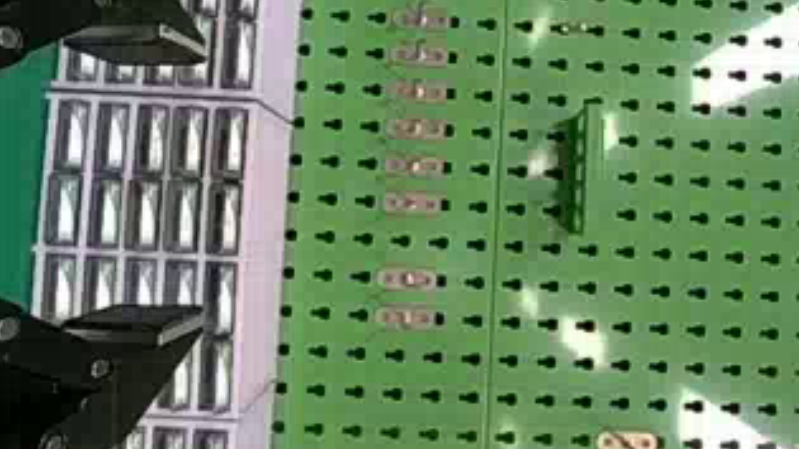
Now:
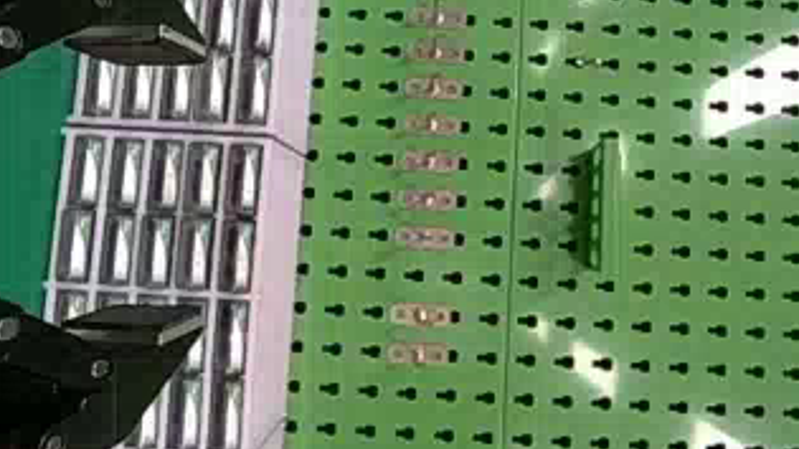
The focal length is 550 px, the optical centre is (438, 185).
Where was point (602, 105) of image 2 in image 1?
[587, 72]
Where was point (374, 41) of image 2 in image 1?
[360, 8]
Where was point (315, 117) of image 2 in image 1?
[302, 85]
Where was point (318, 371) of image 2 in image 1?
[307, 334]
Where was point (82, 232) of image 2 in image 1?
[69, 196]
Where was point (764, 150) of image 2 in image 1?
[746, 117]
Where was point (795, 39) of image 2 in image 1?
[778, 6]
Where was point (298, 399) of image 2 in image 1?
[287, 362]
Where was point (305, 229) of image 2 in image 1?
[293, 196]
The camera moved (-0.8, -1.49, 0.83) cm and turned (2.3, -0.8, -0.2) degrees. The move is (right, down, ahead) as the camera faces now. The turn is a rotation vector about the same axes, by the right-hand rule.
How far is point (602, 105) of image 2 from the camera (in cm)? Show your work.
Same point in image 1: (587, 72)
Lens distortion: small
Corrected for the turn = (587, 72) rotated by (-2.3, 0.8, 0.2) degrees = (594, 95)
Disparity in y = 95 - 105 = -10 px
Pixels from centre = 95 - 185 = -90 px
Depth = (focal length · move down - pixels from centre · move ahead) / disparity = (550 · (-1.49) - (-90) · 0.83) / (-10) = (-819.5 - (-74.7)) / (-10) = -744.8 / (-10) = 74.5 cm
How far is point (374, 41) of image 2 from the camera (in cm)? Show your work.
Same point in image 1: (360, 8)
Lens distortion: small
Corrected for the turn = (360, 8) rotated by (-2.3, 0.8, 0.2) degrees = (369, 32)
Disparity in y = 32 - 41 = -9 px, too small to triangulate
Depth by eye ≈ 75.1 cm
